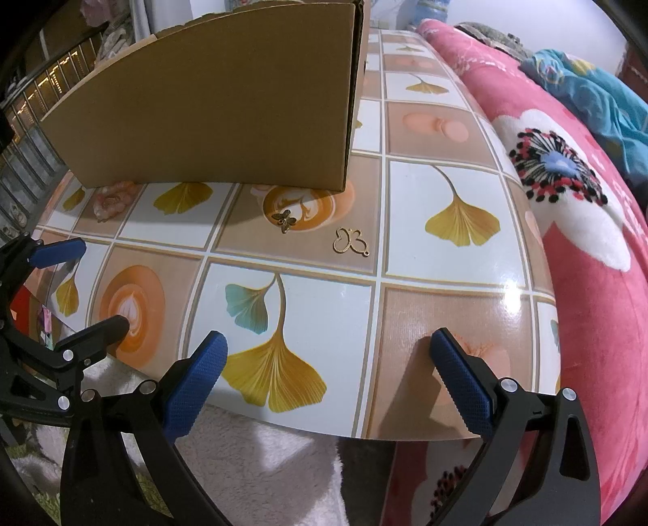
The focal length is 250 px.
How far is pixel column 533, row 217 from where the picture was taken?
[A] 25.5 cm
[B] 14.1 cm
B
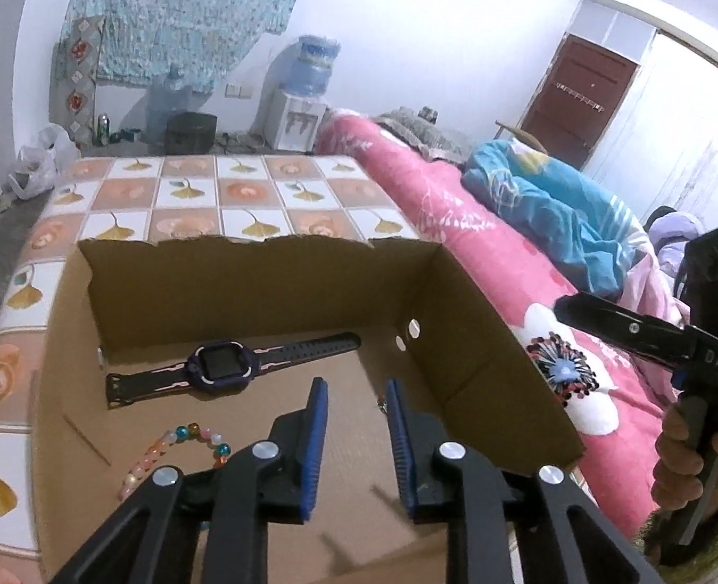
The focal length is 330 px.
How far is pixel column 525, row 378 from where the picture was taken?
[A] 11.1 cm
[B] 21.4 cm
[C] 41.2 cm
B
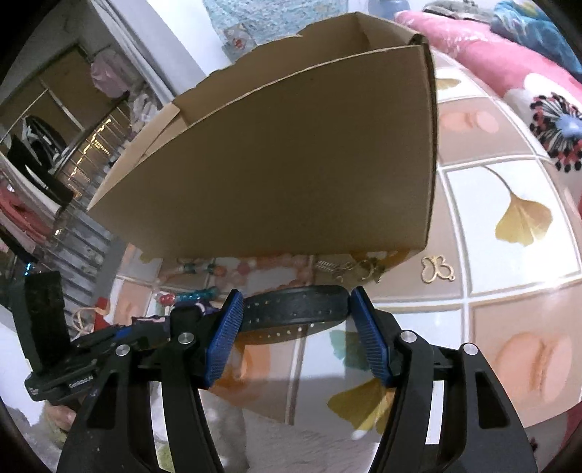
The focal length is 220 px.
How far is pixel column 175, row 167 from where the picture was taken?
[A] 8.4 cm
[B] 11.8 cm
A
